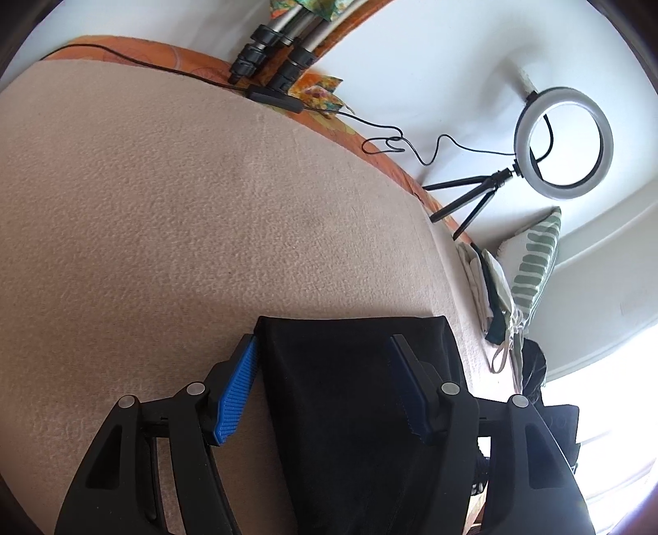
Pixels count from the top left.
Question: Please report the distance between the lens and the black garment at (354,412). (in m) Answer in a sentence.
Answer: The range from the camera to the black garment at (354,412) is 0.137 metres.

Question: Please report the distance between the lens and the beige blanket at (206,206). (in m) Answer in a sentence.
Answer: The range from the camera to the beige blanket at (206,206) is 0.140 metres.

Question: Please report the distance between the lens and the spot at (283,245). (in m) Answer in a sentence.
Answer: The range from the camera to the spot at (283,245) is 0.169 metres.

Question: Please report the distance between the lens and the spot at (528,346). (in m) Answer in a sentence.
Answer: The range from the camera to the spot at (528,346) is 0.730 metres.

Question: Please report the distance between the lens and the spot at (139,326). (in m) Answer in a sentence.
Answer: The range from the camera to the spot at (139,326) is 0.090 metres.

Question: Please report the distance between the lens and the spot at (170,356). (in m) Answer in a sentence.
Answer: The range from the camera to the spot at (170,356) is 0.095 metres.

